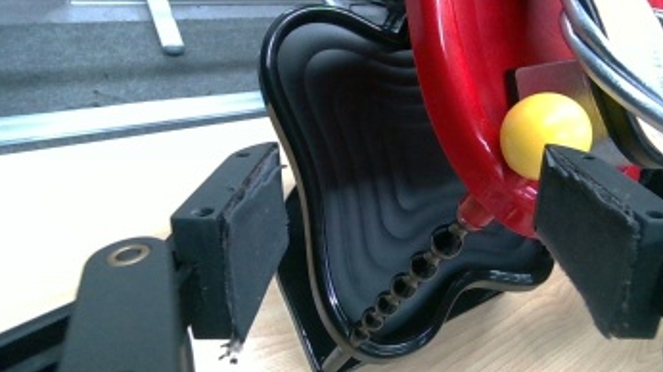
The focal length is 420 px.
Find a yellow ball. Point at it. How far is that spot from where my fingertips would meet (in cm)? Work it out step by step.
Where the fingertips would meet: at (422, 185), depth ≈ 11.2 cm
Yellow ball: at (547, 119), depth ≈ 14.0 cm
Forward = object depth − fingertip depth = 14.0 − 11.2 = 2.8 cm
Right of the fingertips ≈ 4.5 cm
Down from the fingertips ≈ -2.2 cm
Distance = √(forward² + right² + down²) = √(2.8² + 4.5² + (-2.2)²) = 5.7 cm
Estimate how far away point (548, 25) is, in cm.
20.3
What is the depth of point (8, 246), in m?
0.36
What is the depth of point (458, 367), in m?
0.45
